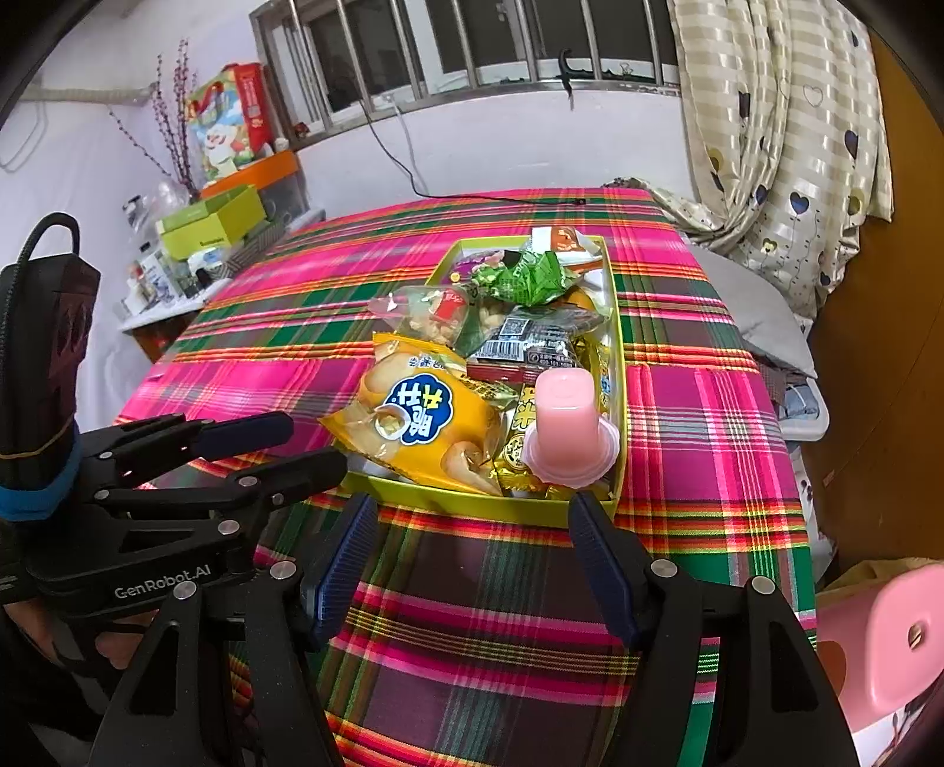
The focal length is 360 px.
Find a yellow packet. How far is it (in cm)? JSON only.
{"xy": [414, 419], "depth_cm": 17.5}
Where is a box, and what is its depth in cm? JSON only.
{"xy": [388, 491], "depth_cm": 17.9}
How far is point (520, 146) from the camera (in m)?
0.676
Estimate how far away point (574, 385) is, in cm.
14.1
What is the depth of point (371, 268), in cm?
43.0
